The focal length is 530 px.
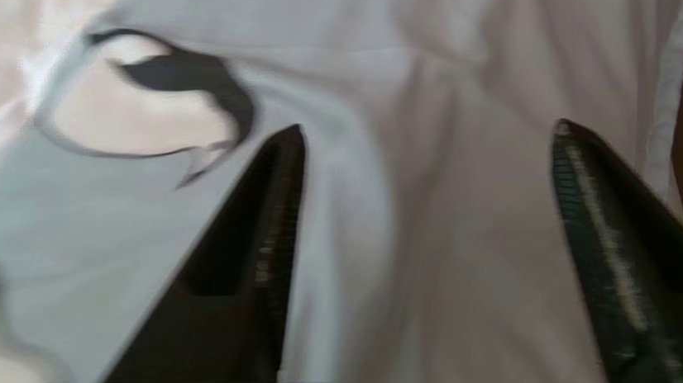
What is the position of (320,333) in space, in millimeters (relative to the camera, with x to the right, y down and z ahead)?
(-6, 43, 169)

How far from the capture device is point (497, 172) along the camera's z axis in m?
0.196

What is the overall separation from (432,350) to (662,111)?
0.211m

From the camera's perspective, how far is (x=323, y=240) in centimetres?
18.2

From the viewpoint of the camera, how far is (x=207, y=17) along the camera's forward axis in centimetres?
26.3

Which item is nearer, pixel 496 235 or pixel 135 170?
pixel 496 235

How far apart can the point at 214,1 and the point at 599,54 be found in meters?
0.195

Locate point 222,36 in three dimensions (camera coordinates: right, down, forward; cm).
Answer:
(-5.5, -7.2, 25.0)

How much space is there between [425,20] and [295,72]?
60mm

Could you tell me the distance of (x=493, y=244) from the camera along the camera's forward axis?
18.6 cm

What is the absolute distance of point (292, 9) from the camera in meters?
0.247

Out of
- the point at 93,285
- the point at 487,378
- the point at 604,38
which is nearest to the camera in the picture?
the point at 487,378

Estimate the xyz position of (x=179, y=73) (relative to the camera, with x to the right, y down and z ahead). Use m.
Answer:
(-0.071, -0.052, 0.242)

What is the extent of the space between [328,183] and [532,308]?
0.267 feet

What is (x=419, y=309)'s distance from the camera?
0.574 ft

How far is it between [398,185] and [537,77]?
0.282ft

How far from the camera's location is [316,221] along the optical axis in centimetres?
18.5

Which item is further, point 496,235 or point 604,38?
point 604,38

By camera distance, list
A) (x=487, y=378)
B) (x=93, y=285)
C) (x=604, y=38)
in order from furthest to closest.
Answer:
(x=604, y=38)
(x=93, y=285)
(x=487, y=378)

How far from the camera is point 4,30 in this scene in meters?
0.547

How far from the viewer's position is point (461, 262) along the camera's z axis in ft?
0.602
